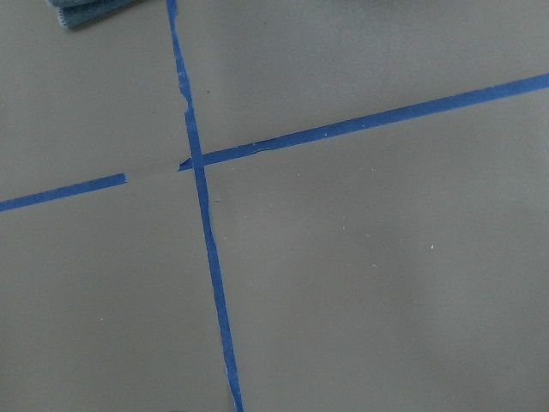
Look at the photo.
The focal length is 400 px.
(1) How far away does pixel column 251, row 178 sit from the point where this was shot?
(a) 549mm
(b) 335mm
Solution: b
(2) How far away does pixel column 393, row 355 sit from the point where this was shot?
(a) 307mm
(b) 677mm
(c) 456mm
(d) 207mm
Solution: a
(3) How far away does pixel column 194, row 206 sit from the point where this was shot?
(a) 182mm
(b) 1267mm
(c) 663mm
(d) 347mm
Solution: d
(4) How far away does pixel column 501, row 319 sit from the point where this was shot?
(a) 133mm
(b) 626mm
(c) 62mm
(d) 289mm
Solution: d
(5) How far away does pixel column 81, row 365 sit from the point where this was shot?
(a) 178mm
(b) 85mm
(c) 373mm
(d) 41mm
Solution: c
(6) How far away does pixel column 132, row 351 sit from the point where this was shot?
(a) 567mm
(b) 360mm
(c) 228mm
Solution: b
